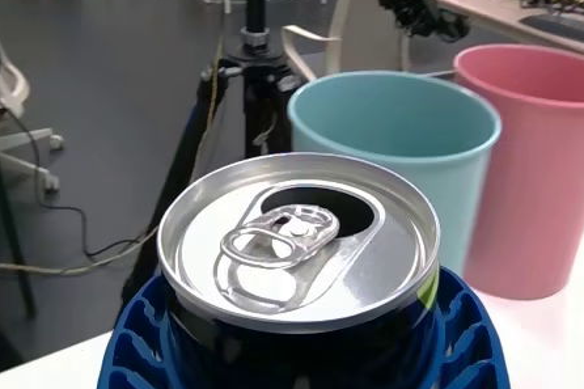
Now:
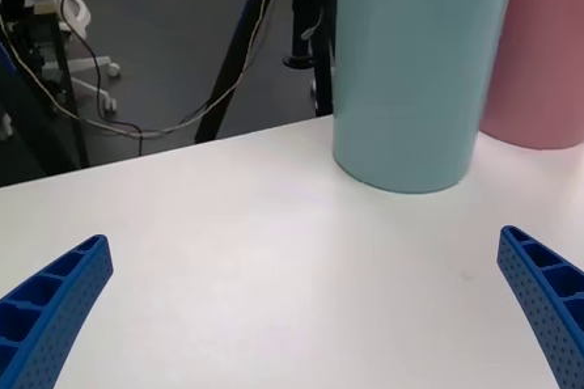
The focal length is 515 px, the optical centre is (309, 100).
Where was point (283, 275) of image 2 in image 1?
out of view
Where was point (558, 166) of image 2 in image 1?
[543, 325]
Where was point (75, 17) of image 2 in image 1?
[10, 93]
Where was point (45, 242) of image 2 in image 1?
out of view
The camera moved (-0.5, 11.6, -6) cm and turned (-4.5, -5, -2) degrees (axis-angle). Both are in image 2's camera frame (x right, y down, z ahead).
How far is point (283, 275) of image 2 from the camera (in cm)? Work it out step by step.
Same point in image 1: out of view, so can't triangulate
Estimated depth ~ 40.5 cm
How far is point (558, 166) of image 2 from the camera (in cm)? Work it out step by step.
Same point in image 1: (543, 325)
Lens distortion: small
Corrected for the turn = (543, 325) rotated by (4.5, 5, 2) degrees = (583, 296)
Shift in y = 296 - 166 = 130 px
Pixels from centre = 296 - 100 = 196 px
Depth = (focal length * move down - pixels from centre * move ahead) / shift = (515 * 11.6 - 196 * (-6)) / 130 = (5974 - (-1176)) / 130 = 7150 / 130 = 55.0 cm
